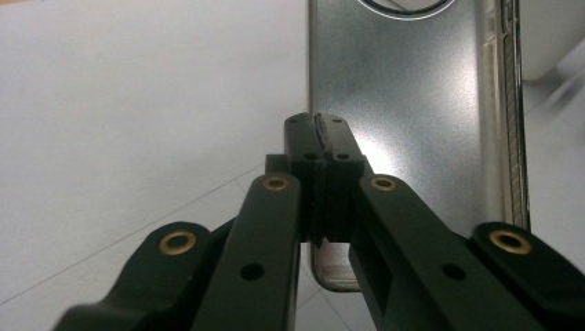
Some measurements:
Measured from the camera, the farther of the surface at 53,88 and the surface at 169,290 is the surface at 53,88.
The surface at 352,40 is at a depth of 5 inches.
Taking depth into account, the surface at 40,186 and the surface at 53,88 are 4 inches apart.
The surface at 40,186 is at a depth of 7 inches.
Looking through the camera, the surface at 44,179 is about 8 inches away.
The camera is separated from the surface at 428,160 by 5 inches.
